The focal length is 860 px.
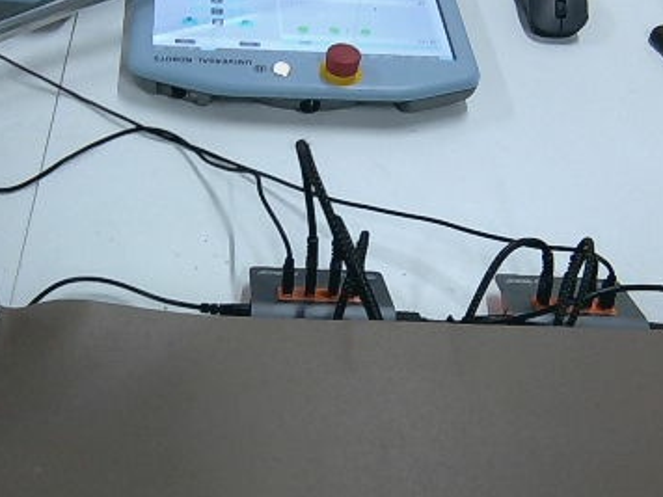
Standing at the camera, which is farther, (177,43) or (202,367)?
(177,43)

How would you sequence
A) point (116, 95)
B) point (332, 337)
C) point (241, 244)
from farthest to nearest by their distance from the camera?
point (116, 95), point (241, 244), point (332, 337)

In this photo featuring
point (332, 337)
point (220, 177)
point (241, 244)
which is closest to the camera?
point (332, 337)

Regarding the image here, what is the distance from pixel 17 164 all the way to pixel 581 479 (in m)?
0.468

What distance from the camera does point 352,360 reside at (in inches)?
17.43

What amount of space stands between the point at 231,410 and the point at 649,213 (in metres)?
0.447

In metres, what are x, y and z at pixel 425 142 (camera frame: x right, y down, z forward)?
(0.080, -0.091, 0.739)

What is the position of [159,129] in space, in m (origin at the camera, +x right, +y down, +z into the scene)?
(-0.141, -0.098, 0.703)

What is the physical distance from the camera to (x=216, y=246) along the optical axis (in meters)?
0.627

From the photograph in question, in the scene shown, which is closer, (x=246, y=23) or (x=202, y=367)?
(x=202, y=367)

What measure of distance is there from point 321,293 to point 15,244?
0.728 feet

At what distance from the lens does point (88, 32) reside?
0.775 m

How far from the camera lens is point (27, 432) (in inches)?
15.29

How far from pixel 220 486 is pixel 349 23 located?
516 millimetres

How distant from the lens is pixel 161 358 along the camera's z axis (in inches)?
16.77

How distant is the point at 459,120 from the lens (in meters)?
0.766

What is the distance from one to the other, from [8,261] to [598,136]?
51.1 cm

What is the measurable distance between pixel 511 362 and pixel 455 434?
0.058m

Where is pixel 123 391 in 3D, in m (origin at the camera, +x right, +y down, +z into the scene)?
(-0.100, 0.069, 0.411)

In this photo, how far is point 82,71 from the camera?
2.423ft

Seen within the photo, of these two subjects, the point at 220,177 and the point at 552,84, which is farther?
the point at 552,84

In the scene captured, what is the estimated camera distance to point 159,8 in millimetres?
764

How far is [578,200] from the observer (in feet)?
2.345
